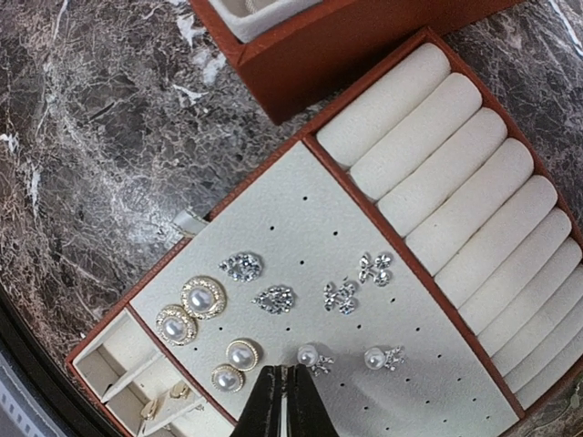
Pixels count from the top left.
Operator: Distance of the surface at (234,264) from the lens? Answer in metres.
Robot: Around 0.099 m.
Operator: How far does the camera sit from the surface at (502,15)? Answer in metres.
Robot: 0.101 m.
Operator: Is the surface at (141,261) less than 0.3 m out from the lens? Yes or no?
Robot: yes
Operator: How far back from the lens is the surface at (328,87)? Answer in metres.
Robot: I'd estimate 0.107 m.
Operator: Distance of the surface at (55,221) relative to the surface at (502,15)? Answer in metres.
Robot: The distance is about 0.252 m.
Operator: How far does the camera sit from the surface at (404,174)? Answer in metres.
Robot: Maybe 0.093 m.
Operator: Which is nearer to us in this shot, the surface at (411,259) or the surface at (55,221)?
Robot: That would be the surface at (411,259).
